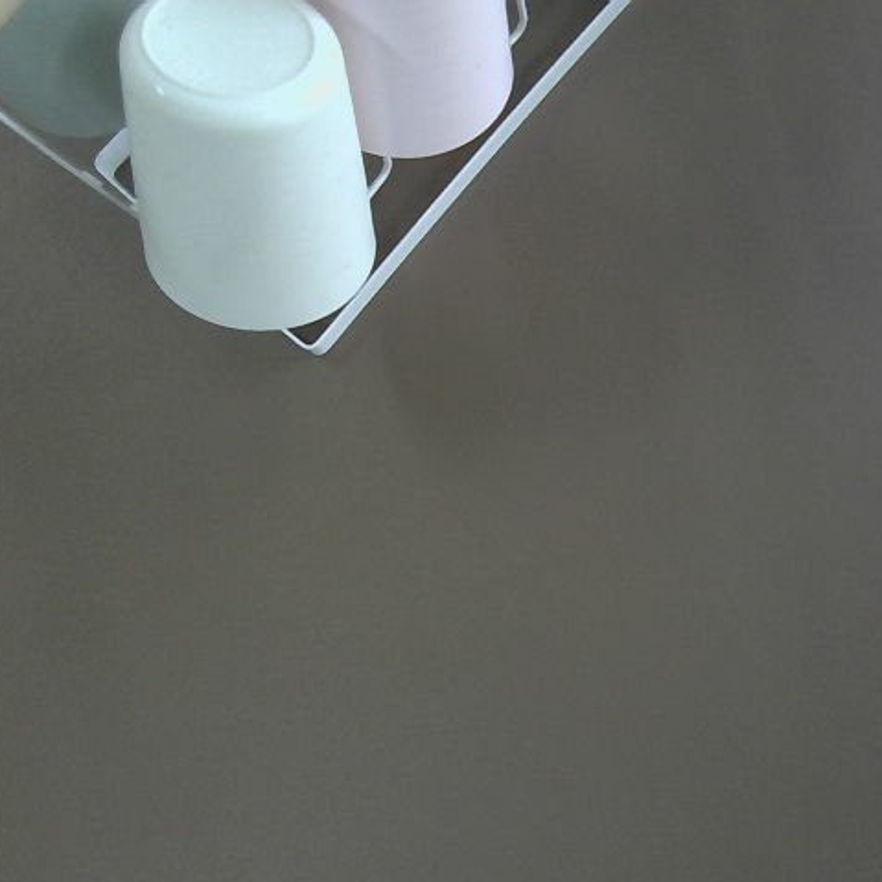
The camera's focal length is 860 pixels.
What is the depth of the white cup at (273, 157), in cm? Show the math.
Real span ≈ 5.7 cm
Opposite edges: (135, 174), (358, 147)
Span in pixels = √((358 - 135)² + (174 - 147)²) = 225 px
Depth = focal length × real span / span in pixels = 860 × 5.7 / 225 = 21.8 cm
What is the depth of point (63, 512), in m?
0.336
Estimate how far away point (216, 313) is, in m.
0.247
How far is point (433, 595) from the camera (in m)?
0.328
